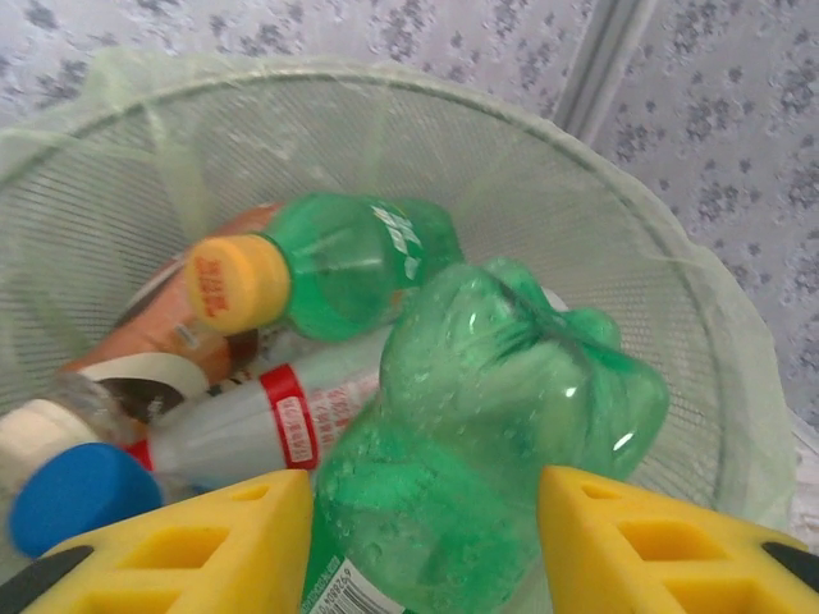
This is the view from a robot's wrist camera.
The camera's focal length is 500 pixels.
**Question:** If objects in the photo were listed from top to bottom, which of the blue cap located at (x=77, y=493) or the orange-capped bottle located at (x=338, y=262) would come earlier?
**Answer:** the orange-capped bottle

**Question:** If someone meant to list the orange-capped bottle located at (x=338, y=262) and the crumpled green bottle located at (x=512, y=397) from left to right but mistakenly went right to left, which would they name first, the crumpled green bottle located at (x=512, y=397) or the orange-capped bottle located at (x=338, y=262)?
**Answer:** the crumpled green bottle

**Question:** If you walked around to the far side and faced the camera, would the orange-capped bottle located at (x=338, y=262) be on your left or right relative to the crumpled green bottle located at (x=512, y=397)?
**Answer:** right

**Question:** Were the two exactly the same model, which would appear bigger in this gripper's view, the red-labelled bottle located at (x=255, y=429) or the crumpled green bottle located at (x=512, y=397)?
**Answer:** the crumpled green bottle

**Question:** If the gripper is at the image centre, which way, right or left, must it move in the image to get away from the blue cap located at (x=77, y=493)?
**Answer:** right

